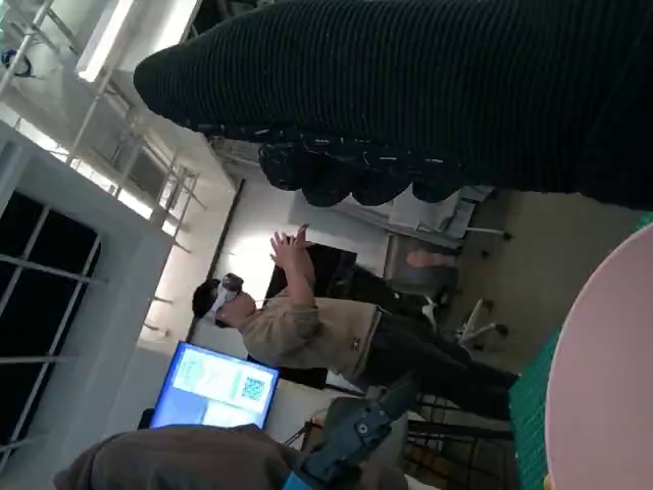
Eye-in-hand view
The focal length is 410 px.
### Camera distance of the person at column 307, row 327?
129.5cm

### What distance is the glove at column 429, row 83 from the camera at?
7.0cm

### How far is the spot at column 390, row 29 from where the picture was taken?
7.2cm

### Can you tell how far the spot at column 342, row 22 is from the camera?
7.6cm

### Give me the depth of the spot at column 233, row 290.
146.1cm

